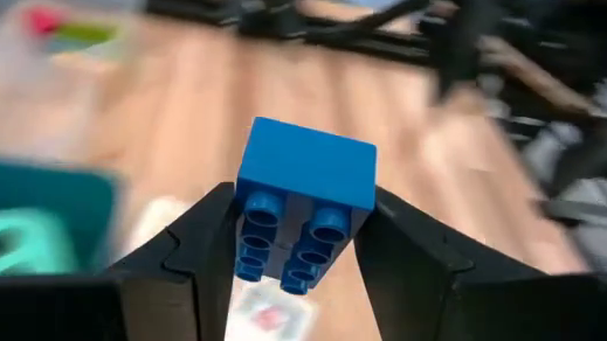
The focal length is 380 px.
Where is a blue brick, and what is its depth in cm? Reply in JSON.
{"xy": [304, 204], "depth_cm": 8.9}
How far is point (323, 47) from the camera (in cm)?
62.3
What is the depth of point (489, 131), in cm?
55.0
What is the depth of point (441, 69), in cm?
24.7
